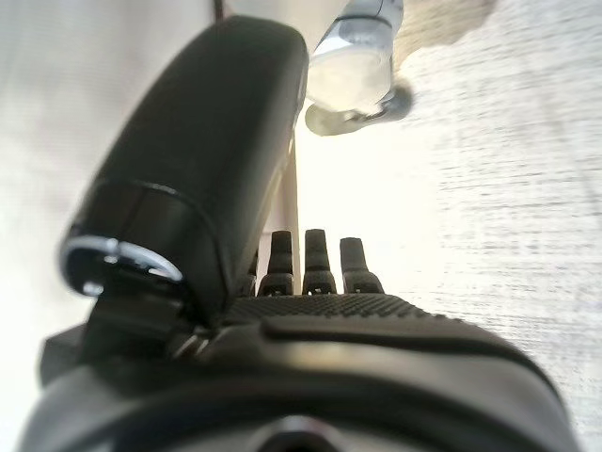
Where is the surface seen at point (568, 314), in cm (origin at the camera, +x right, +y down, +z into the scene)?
(47.0, 14.7, 45.3)

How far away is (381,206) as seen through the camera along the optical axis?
1.761ft

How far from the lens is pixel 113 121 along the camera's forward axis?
1.004 ft

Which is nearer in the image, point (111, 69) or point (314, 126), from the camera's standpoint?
point (111, 69)

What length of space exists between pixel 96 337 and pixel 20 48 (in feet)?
1.175

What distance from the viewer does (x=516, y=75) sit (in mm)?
440

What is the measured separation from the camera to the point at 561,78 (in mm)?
421

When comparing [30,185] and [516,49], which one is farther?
[516,49]

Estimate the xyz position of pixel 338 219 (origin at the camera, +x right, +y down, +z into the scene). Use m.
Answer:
(0.121, -0.009, 0.568)

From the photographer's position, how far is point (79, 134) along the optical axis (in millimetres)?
297

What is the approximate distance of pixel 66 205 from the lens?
306 mm

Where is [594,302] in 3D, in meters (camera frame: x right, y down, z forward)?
(0.500, 0.124, 0.439)

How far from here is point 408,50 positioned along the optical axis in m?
0.490

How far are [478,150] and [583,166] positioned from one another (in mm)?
145

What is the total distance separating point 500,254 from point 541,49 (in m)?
0.323

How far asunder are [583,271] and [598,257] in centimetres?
2.9

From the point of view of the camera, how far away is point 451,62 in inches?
18.46

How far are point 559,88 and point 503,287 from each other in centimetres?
32.1

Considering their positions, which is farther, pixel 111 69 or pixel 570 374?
pixel 570 374

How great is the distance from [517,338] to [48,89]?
29.41 inches

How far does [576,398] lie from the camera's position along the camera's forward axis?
1.517 ft
